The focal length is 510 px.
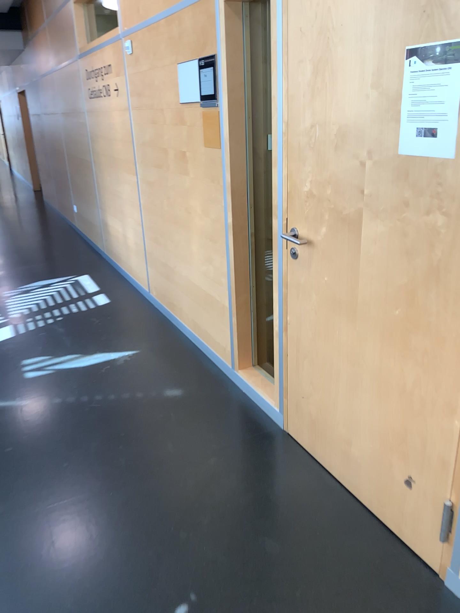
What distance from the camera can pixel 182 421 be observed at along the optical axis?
270cm

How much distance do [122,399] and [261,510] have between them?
1153 mm

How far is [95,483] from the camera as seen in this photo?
89.4 inches

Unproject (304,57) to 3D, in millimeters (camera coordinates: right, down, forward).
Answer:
(273, -877, 1852)

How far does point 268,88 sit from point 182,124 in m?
0.94

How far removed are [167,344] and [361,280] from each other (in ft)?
6.60

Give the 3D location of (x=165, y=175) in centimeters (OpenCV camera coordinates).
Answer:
(-43, -84, 346)

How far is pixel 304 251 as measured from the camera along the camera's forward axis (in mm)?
2131

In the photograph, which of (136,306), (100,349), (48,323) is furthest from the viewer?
(136,306)

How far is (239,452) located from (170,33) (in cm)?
238

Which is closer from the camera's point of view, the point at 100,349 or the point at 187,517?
the point at 187,517

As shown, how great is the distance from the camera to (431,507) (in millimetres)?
1728

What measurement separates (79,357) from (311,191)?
213 cm

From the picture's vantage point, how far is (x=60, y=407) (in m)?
2.87

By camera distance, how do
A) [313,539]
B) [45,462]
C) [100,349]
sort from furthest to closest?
[100,349] → [45,462] → [313,539]

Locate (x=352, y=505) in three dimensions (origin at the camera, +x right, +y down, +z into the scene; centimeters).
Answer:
(51, 84, 210)

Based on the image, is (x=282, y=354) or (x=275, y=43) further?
(x=282, y=354)

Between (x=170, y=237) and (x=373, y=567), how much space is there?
2.44m

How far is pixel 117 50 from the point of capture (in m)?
3.99

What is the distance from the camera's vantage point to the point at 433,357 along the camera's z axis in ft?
5.23

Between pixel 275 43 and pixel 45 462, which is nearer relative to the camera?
pixel 275 43

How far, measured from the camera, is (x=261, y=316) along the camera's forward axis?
3066 mm

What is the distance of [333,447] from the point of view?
87.6 inches
